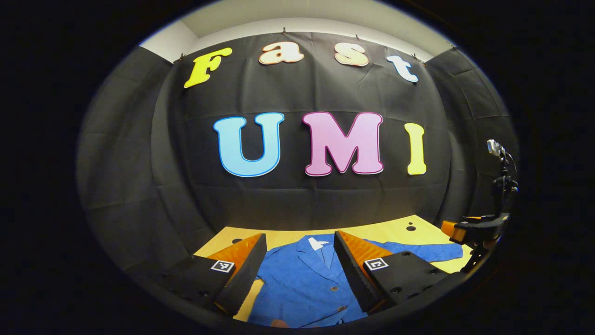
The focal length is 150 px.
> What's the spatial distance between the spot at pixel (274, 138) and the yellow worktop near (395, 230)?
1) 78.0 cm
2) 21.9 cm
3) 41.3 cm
1) 78.0 cm
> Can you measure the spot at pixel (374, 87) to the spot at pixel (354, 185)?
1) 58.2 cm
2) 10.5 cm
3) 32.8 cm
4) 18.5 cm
1) 58.2 cm
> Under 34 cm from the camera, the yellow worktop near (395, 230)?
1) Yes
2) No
2) No
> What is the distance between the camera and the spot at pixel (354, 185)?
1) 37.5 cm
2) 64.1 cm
2) 64.1 cm
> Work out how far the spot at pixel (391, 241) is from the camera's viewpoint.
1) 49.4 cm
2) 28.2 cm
1) 49.4 cm
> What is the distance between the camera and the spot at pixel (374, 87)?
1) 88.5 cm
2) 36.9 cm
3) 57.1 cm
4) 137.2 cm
3) 57.1 cm
